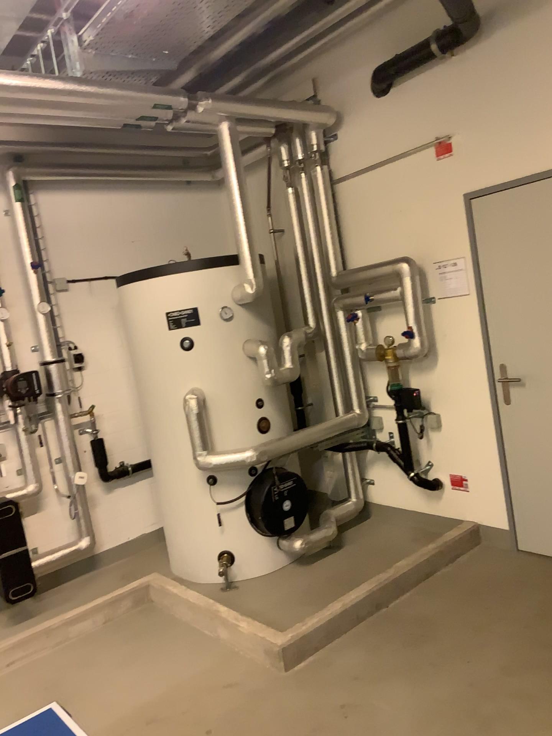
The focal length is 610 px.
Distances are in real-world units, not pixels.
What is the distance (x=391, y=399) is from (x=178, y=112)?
214cm

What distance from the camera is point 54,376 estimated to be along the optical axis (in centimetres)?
408

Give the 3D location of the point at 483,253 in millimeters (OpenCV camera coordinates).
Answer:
(1127, -579, 3314)

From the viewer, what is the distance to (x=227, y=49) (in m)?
3.27

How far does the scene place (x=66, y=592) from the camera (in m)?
3.80

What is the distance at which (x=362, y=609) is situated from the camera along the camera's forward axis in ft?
10.1

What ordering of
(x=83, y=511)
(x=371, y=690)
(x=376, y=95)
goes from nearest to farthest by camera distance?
1. (x=371, y=690)
2. (x=376, y=95)
3. (x=83, y=511)

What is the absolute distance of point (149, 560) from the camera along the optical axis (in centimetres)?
426

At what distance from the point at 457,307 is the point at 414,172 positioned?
83 centimetres

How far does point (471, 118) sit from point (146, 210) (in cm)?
248

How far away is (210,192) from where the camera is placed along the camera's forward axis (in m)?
4.97

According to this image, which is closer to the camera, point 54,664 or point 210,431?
point 54,664

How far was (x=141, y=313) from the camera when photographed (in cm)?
369

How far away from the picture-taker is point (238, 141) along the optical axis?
4523 millimetres

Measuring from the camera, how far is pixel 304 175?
4.09 m

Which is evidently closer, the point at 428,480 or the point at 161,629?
the point at 161,629

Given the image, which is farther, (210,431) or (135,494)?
(135,494)

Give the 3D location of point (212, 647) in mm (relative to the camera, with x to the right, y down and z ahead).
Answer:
(-305, 1412, 3014)

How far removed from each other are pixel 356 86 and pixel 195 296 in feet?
5.41

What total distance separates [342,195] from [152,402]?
182 cm

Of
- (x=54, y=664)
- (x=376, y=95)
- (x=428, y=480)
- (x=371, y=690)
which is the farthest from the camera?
(x=428, y=480)

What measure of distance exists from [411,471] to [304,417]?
2.91ft

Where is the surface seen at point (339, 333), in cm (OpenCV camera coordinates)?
(44, -18, 418)
